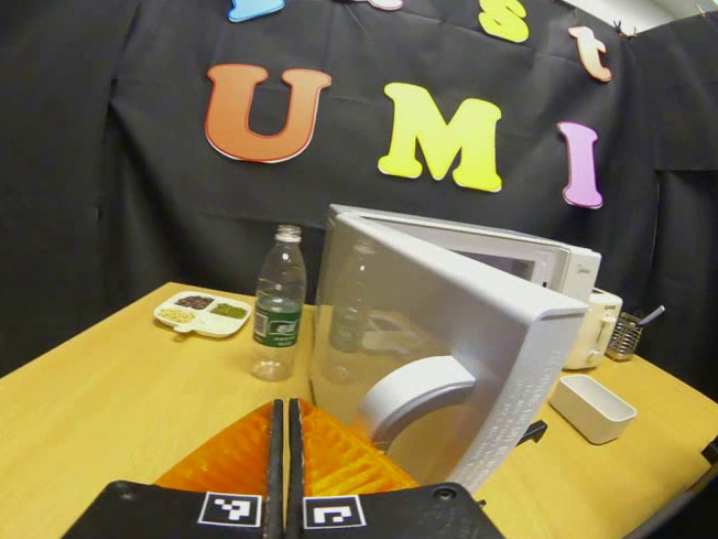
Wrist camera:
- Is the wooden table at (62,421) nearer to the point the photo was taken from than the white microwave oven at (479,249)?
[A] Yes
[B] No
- [A] Yes
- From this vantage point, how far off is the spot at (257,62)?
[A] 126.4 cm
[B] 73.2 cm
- [B] 73.2 cm
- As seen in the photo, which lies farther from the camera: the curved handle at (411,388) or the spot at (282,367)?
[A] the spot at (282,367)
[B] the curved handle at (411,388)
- [A] the spot at (282,367)
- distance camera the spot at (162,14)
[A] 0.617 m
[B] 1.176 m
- [A] 0.617 m
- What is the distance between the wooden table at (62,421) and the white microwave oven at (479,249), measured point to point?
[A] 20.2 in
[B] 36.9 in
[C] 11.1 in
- [A] 20.2 in
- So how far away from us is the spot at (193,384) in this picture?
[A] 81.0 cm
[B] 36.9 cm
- [B] 36.9 cm
